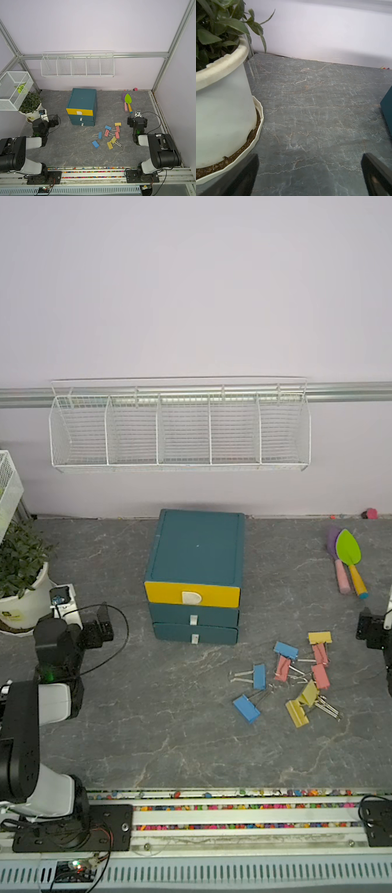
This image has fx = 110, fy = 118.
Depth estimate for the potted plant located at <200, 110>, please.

0.124 meters.

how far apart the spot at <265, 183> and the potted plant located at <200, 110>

0.123 meters.

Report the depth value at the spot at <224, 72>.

0.111 meters.

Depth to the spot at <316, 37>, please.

0.387 meters.

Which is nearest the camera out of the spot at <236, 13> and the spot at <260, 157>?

The spot at <236, 13>.

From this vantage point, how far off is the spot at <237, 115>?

0.170 meters.

